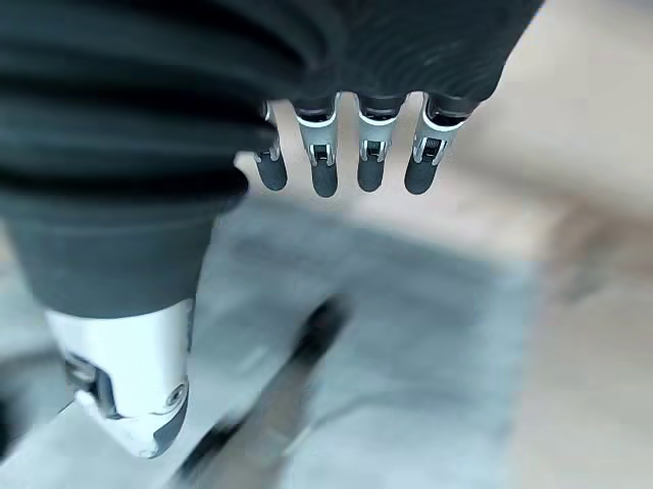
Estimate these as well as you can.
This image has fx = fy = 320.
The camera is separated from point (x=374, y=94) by 8.5cm.
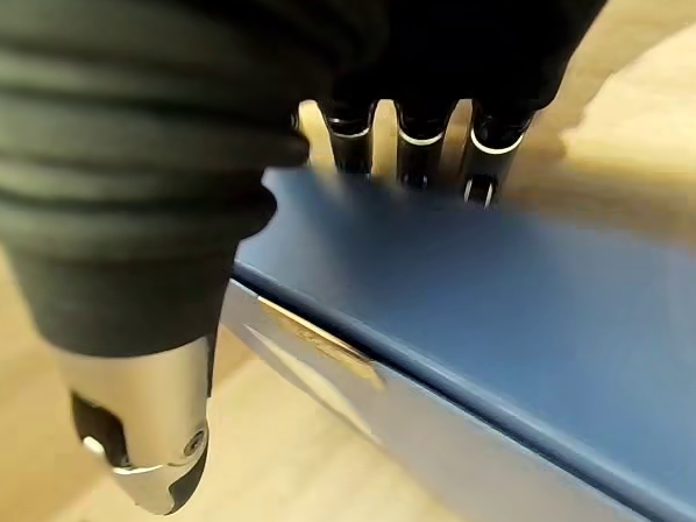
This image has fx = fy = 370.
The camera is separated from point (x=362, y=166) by 16.2cm.
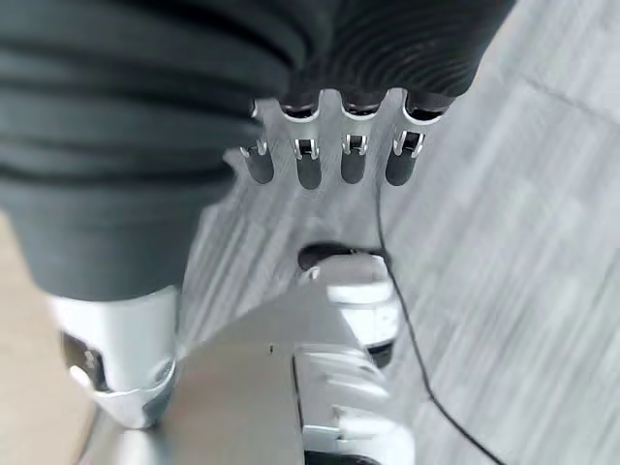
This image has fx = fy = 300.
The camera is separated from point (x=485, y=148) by 59.9cm.
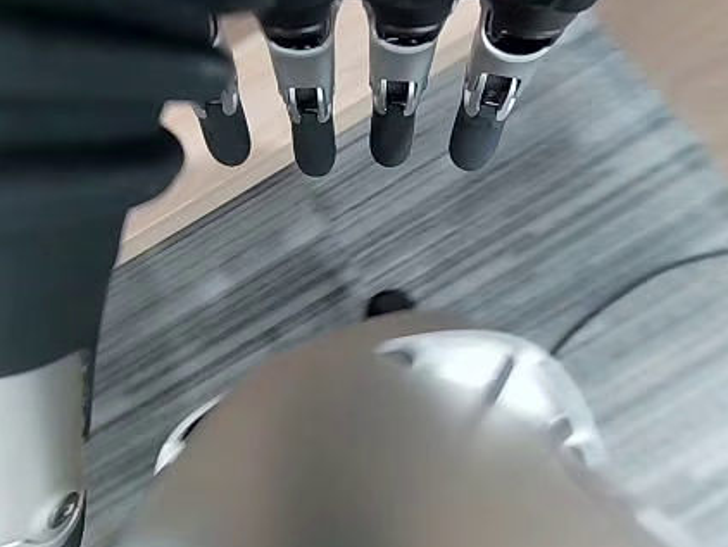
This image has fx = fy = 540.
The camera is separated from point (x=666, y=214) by 65.0cm.
